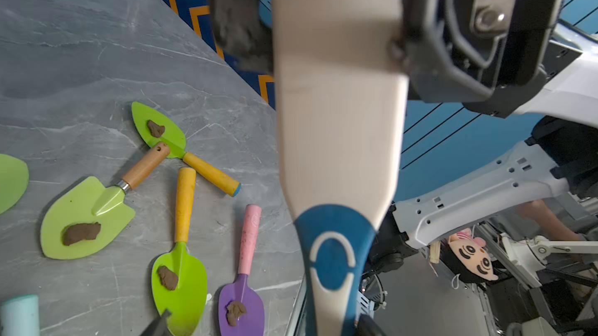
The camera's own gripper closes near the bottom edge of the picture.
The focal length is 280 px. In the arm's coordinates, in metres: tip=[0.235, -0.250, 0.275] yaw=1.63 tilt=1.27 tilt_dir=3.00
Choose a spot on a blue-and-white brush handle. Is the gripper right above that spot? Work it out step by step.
Blue-and-white brush handle: at (335, 186)
Where the gripper would land: (263, 330)
Gap right in the picture ≈ -0.009 m, after correcting for the viewing angle (in raw pixels, the point is right of the landing spot)
Gap up in the picture ≈ 0.021 m
Picture right, in the arm's axes = (cos(yaw), sin(yaw)) = (cos(1.63), sin(1.63)) = (-0.059, 0.998)
Picture up, in the arm's axes = (-sin(yaw), cos(yaw)) = (-0.998, -0.059)
Move = gap right × picture right + gap up × picture up = -0.009 × (-0.059, 0.998) + 0.021 × (-0.998, -0.059) = (-0.020, -0.010) m
Target = tip + move = (0.235, -0.250) + (-0.020, -0.010) = (0.215, -0.260) m
Distance to move = √((-0.020)² + (-0.010)²) = 0.022 m
Lined up (within 0.02 m)? 0.022 ≥ 0.02, so no
